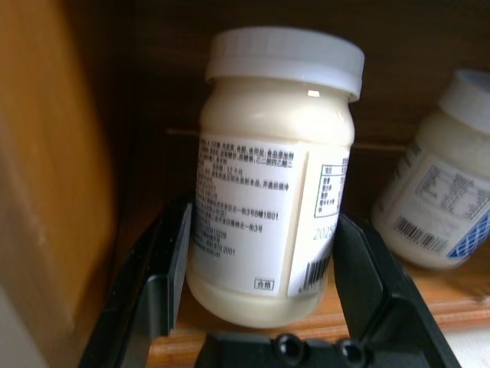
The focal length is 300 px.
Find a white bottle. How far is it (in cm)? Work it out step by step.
Pixel: (278, 128)
Edges: (249, 326), (290, 28)
Size in pixels = √((290 - 249)² + (326 - 28)²) = 301 px
True size ≈ 8.2 cm
Distance = focal length × true size / size in pixels = 300 × 8.2 / 301 = 8.2 cm
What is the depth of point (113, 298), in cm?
6.3
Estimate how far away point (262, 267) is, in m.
0.084
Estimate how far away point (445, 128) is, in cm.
12.5
